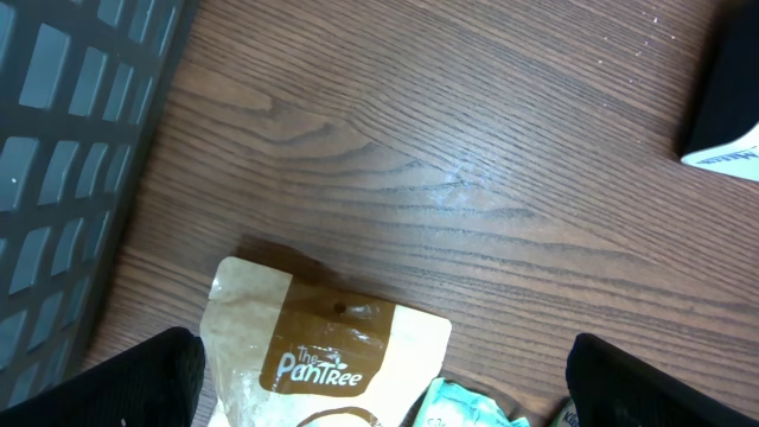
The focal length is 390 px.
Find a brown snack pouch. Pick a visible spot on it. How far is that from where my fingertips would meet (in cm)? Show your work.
Where the fingertips would meet: pixel (377, 350), depth: about 9.5 cm
Brown snack pouch: pixel (325, 355), depth: about 22.7 cm
Forward = object depth - fingertip depth = 22.7 - 9.5 = 13.2 cm
Right of the fingertips: about -3.2 cm
Down from the fingertips: about 5.0 cm
Distance = sqrt(forward^2 + right^2 + down^2) = sqrt(13.2^2 + (-3.2)^2 + 5.0^2) = 14.5 cm
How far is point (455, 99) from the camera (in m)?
0.249
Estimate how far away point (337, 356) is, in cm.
23.0
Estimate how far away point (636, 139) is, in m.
0.259
